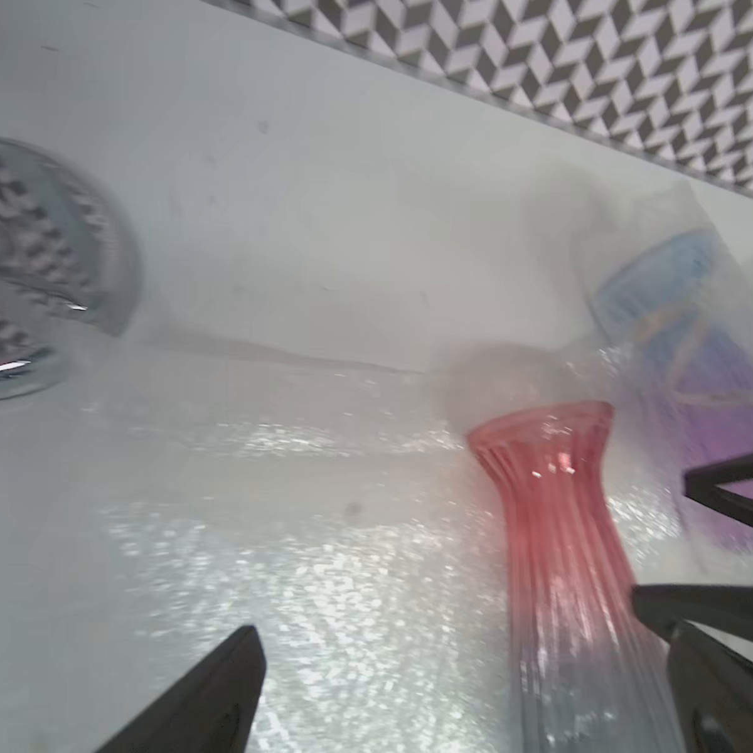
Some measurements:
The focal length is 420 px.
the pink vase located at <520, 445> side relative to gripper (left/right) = Right.
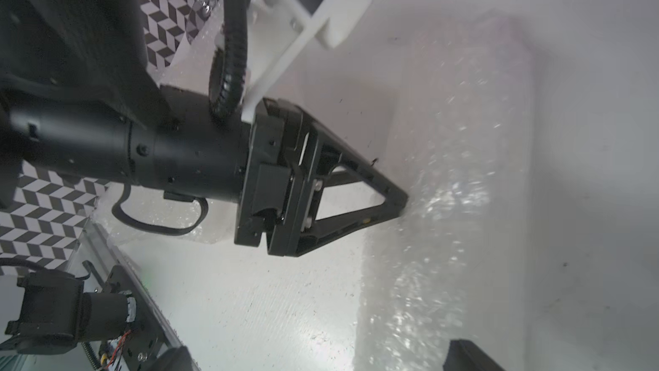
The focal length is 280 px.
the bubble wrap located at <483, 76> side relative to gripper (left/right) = Right.
